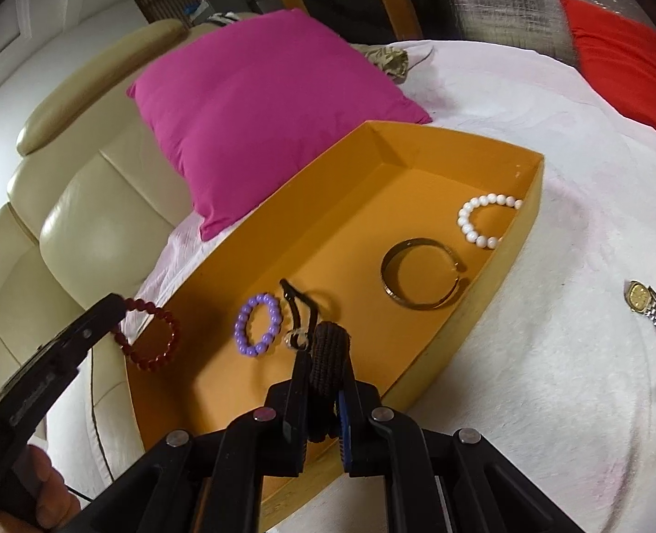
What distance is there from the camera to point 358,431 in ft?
0.23

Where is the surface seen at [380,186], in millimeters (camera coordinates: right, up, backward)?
(57, 88, -299)

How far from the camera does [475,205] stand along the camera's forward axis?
22.3 cm

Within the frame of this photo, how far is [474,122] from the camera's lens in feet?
1.15

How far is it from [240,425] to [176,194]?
0.44 metres

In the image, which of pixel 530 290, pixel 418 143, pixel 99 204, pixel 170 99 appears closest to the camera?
pixel 530 290

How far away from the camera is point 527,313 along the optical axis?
160mm

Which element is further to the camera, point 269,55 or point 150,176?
point 150,176

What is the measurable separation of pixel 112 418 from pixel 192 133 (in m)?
0.41

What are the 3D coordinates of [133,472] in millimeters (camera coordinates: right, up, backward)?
(-47, -49, -43)

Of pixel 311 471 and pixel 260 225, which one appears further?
pixel 260 225

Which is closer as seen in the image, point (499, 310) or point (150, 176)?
point (499, 310)

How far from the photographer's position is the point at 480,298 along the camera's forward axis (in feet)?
0.49

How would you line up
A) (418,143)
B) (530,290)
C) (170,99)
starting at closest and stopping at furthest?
(530,290) < (418,143) < (170,99)

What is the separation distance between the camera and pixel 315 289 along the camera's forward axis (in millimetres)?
244

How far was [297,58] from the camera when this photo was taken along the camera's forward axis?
13.02 inches

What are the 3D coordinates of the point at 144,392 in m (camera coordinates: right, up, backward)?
(-0.165, -0.111, -0.197)

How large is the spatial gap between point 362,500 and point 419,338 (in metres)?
0.12

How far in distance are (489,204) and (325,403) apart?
0.23 m

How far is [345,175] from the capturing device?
0.30 metres

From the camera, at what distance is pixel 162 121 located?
32.4 cm

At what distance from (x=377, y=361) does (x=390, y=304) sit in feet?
0.15

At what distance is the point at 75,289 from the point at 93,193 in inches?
7.06
